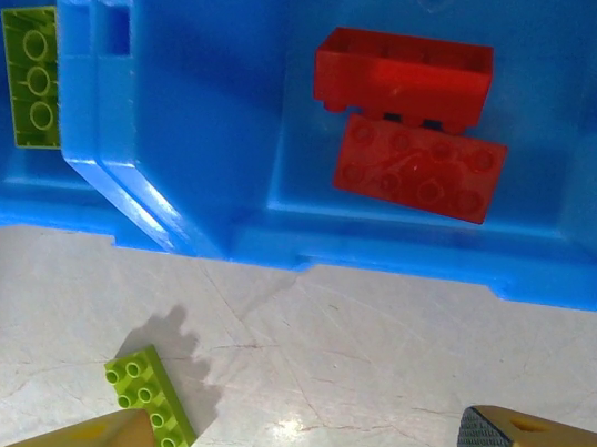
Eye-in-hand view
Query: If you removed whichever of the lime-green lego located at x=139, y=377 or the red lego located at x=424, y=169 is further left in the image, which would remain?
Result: the red lego
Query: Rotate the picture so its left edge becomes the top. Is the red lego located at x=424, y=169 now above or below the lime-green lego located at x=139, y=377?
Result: below
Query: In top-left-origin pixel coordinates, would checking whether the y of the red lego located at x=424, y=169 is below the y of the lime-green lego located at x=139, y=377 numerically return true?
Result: yes
